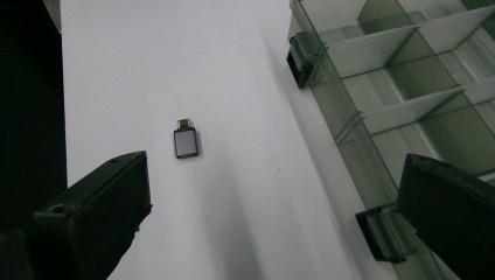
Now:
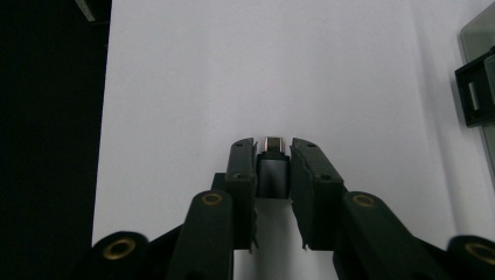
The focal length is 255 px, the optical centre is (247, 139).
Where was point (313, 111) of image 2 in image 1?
[208, 100]
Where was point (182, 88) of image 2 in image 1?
[120, 105]
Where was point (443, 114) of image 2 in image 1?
[288, 85]
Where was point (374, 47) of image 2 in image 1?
[240, 56]
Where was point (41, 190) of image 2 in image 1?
[24, 201]
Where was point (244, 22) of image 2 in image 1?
[155, 58]
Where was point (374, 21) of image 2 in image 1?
[238, 42]
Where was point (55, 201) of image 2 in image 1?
[36, 205]
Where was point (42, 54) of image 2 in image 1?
[13, 108]
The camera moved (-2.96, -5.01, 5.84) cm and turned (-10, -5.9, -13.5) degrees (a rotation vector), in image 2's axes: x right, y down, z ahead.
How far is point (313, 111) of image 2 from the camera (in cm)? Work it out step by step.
Match in image 1: (208, 100)
Lens distortion: small
With the camera's turn undone = (208, 100) rotated by (10, 5.9, 13.5) degrees = (249, 48)
Disparity in x = 249 - 313 = -64 px
Pixels from centre = 249 - 247 = 2 px
Depth = (focal length × move right - pixels from centre × move ahead) / disparity = (255 × (-2.96) - 2 × 5.84) / (-64) = (-754.8 - 11.68) / (-64) = -766.48 / (-64) = 12.0 cm
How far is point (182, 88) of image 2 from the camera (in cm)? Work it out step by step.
Match in image 1: (120, 105)
Lens distortion: small
With the camera's turn undone = (120, 105) rotated by (10, 5.9, 13.5) degrees = (162, 35)
Disparity in y = 35 - 88 = -53 px
Pixels from centre = 35 - 139 = -104 px
Depth = (focal length × move down - pixels from centre × move ahead) / disparity = (255 × (-5.01) - (-104) × 5.84) / (-53) = (-1277.55 - (-607.36)) / (-53) = -670.19 / (-53) = 12.6 cm
